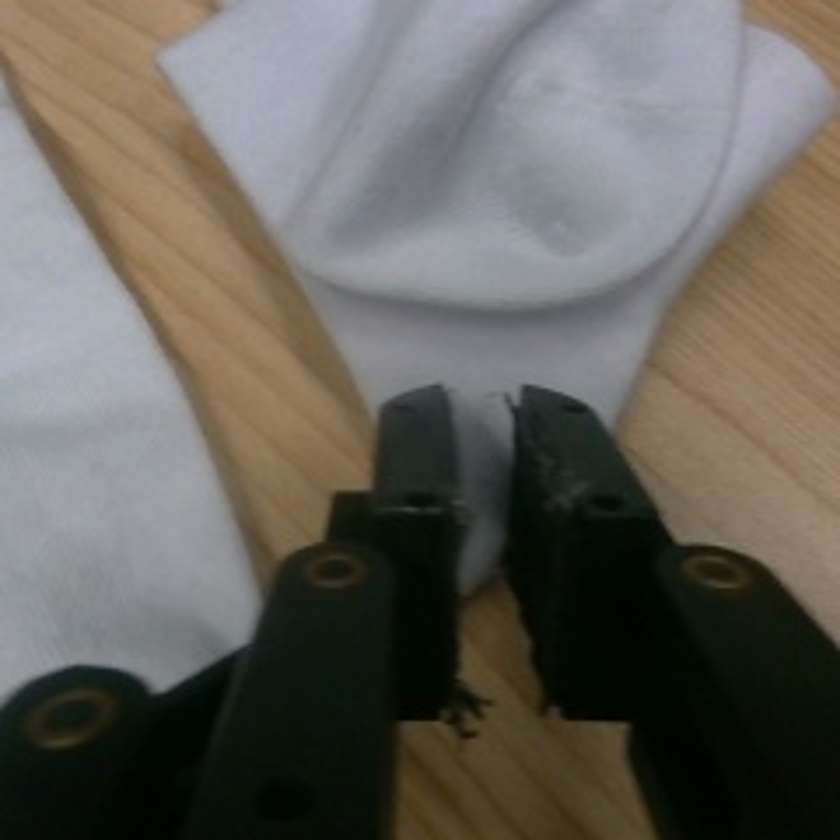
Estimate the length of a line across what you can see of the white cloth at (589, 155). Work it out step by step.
Physical size: about 7.7 cm
Edge pixels: (324, 311), (783, 41)
Apparent size = sqrt((783 - 324)^2 + (311 - 41)^2) = 533 px
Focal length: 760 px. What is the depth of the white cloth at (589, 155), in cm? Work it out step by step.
Distance from the camera = focal length * physical size / apparent size = 760 * 7.7 / 533 = 11.0 cm
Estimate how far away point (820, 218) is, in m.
0.13
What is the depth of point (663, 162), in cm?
10.4
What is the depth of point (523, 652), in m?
0.11
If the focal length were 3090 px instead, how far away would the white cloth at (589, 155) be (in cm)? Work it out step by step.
Distance from the camera = focal length * physical size / apparent size = 3090 * 7.7 / 533 = 44.6 cm
